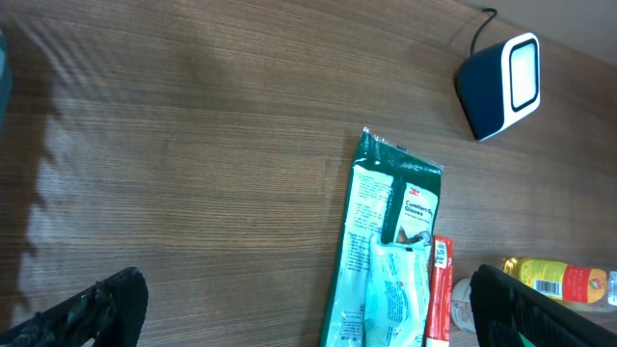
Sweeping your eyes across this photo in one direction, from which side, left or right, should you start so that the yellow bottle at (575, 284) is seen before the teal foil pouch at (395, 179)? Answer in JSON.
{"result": "right"}
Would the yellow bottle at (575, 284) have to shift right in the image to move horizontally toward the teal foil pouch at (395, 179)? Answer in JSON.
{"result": "no"}
